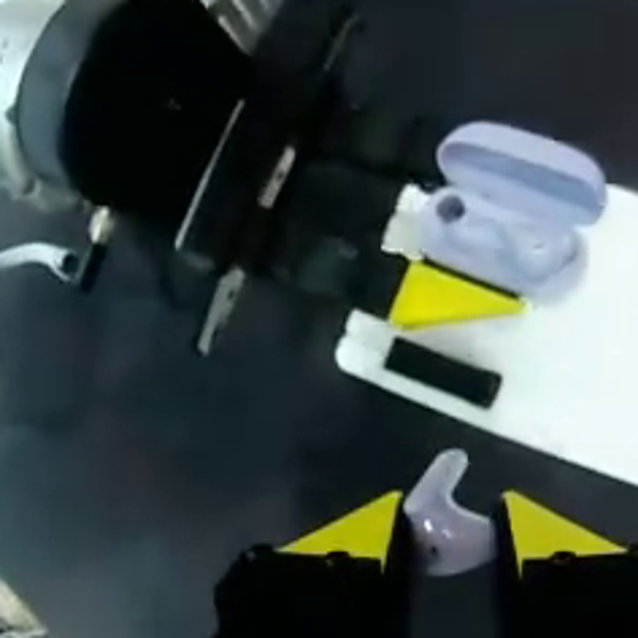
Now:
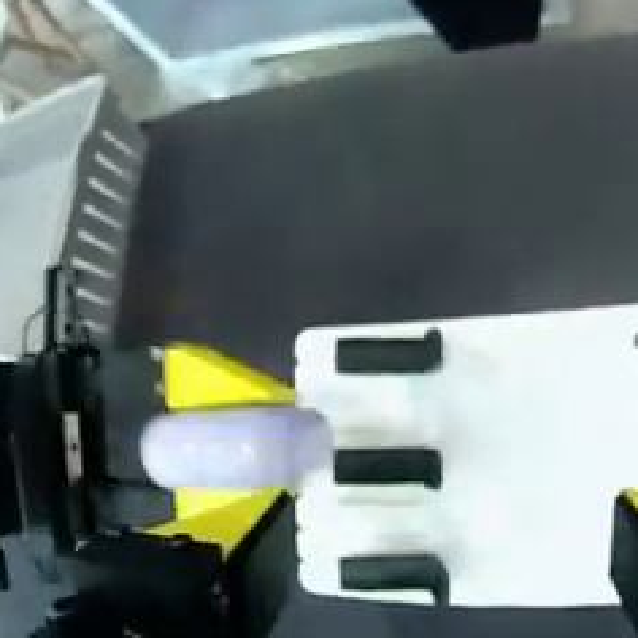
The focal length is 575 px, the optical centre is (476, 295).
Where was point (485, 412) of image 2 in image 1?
[575, 261]
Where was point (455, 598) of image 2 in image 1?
[488, 420]
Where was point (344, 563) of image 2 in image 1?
[398, 344]
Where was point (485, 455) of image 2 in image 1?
[571, 295]
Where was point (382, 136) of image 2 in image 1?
[562, 11]
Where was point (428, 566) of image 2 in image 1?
[486, 382]
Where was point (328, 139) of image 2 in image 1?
out of view
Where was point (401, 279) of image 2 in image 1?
[540, 127]
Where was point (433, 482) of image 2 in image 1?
[512, 301]
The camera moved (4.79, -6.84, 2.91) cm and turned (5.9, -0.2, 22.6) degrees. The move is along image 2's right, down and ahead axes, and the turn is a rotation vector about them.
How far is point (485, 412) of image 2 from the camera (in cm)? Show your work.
Match in image 1: (575, 261)
Lens distortion: small
Without the rotation = (575, 261) rotated by (-5.9, 0.2, -22.6) degrees = (568, 283)
Parallax in y = 283 - 412 = -129 px
Pixels from centre = 283 - 295 = -12 px
Depth = (focal length * move down - pixels from centre * move ahead) / parallax = (575 * (-6.84) - (-12) * 2.91) / (-129) = (-3933 - (-34.92)) / (-129) = -3898.08 / (-129) = 30.2 cm
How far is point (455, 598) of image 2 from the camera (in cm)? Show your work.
Match in image 1: (488, 420)
Lens distortion: too large to triangulate
Estimated depth: about 27.7 cm
